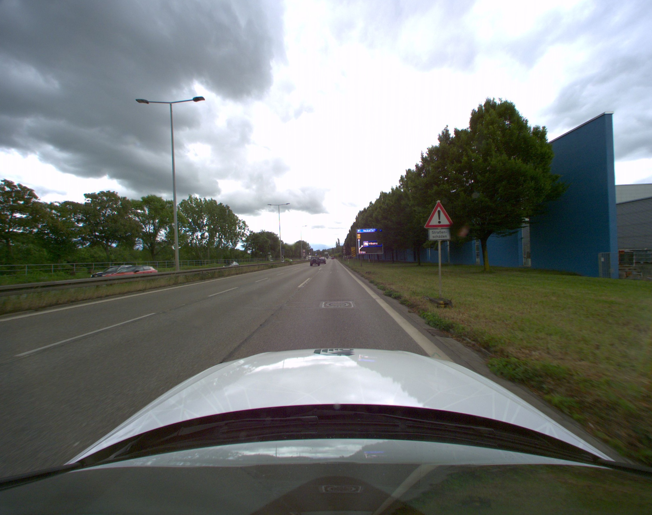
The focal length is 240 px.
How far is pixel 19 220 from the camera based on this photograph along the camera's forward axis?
2516 centimetres

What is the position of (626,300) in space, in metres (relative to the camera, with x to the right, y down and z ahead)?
(6.90, 1.03, 5.68)

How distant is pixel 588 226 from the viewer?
14366mm

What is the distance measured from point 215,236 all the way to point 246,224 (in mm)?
15739

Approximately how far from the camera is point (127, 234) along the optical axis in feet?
116

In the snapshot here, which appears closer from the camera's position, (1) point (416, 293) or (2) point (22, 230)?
(1) point (416, 293)

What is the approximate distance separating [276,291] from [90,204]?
122 feet

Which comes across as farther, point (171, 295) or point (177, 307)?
point (171, 295)

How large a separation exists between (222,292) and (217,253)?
62.0 m

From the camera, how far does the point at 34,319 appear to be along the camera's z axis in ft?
20.8

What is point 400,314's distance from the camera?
20.5 ft

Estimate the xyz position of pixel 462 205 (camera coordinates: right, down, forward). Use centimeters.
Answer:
(807, -308, 1488)

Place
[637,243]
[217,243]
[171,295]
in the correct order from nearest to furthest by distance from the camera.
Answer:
[171,295] < [637,243] < [217,243]

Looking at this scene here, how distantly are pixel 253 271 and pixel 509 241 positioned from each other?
24.8 m

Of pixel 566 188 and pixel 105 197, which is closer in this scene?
pixel 566 188

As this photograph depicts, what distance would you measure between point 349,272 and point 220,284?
13326 millimetres

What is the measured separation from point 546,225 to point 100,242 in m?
49.8

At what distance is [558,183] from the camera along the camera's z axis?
47.4 feet

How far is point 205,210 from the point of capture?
58932 millimetres

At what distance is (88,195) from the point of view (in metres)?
33.2

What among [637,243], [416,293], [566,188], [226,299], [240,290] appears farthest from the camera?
[637,243]

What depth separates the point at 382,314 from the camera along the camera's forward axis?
6.40 m

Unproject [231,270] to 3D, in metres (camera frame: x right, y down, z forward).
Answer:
(-9.09, 1.31, 22.39)
